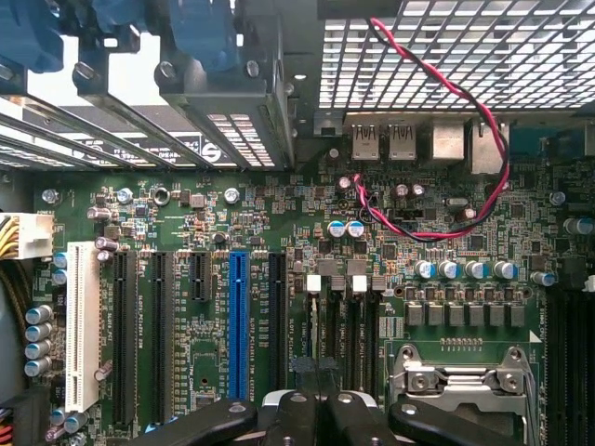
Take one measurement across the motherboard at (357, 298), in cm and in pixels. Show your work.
True size ≈ 27.5 cm
Endpoints: (34, 300), (546, 298)
Apparent size = √((546 - 34)² + (300 - 298)²) = 512 px
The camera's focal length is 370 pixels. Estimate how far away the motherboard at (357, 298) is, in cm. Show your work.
Distance = focal length × true size / apparent size = 370 × 27.5 / 512 = 19.9 cm
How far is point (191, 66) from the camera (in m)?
0.086
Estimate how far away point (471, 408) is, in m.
0.187
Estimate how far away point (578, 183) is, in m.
0.191
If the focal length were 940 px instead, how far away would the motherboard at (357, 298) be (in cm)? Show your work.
Distance = focal length × true size / apparent size = 940 × 27.5 / 512 = 50.5 cm
